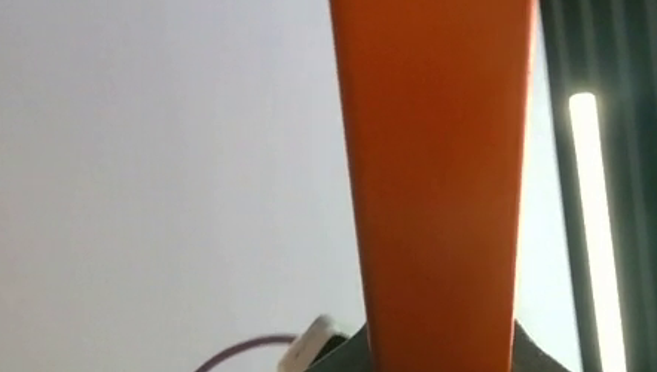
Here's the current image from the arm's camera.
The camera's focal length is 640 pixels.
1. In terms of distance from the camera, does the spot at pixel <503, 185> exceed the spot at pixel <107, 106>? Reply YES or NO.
NO
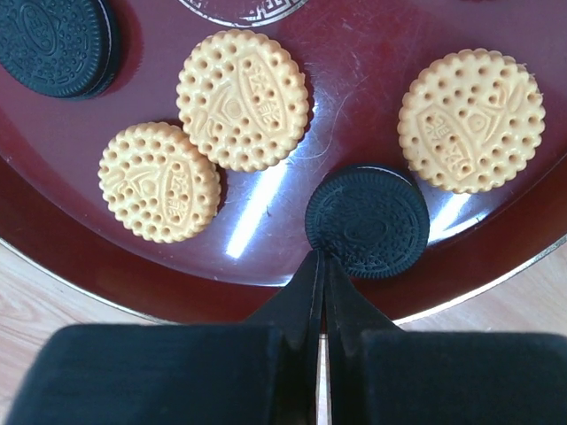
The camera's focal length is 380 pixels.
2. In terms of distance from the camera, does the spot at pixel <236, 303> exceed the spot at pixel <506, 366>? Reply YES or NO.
YES
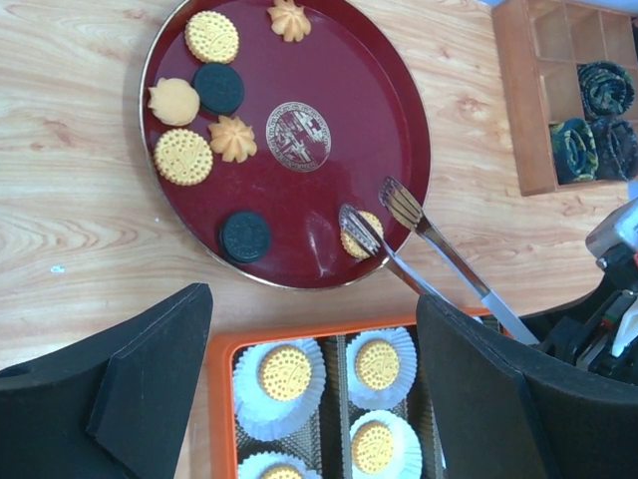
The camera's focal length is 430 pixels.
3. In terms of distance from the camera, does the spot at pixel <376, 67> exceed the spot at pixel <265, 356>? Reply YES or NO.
YES
